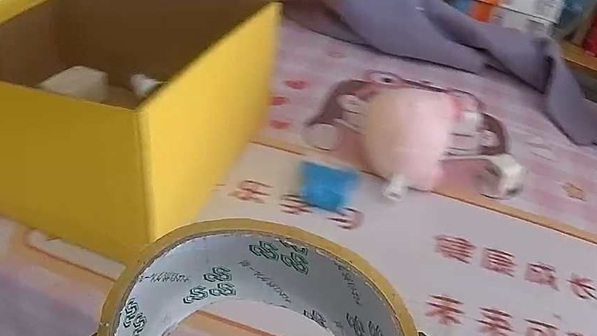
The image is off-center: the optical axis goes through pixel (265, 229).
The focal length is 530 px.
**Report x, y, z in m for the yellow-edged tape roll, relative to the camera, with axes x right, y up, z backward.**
(-0.010, -0.013, -0.149)

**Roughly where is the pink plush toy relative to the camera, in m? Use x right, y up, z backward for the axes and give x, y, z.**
(0.117, 0.071, -0.387)

